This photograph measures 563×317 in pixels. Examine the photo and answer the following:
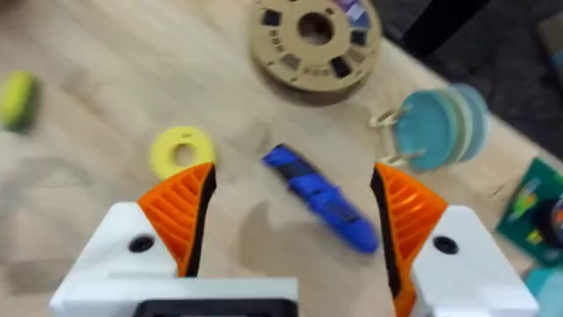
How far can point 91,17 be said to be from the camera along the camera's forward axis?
20.06 inches

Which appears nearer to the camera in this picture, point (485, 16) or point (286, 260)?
point (286, 260)

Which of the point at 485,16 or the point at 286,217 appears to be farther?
the point at 485,16

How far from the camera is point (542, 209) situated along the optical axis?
1.612 feet

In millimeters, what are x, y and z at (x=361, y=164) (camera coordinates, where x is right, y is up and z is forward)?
(121, -17, 515)

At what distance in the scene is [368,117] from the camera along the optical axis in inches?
20.99

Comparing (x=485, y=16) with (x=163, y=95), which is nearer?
(x=163, y=95)

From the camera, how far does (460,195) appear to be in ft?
1.713

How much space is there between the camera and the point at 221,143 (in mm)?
496

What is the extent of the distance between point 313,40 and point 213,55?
163 mm

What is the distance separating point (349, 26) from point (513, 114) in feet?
4.638

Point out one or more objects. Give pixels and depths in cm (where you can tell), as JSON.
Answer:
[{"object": "blue pen-shaped screwdriver", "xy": [321, 198], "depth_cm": 45.5}, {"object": "flat yellow ring", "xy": [180, 151]}]

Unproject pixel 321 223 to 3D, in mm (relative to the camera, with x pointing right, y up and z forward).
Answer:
(55, -105, 488)

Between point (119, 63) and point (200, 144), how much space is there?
0.608 feet

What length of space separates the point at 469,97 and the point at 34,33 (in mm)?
641

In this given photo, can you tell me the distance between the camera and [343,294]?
1.543ft

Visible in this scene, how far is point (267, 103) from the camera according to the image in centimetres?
51.7

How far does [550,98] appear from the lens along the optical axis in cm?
154.8
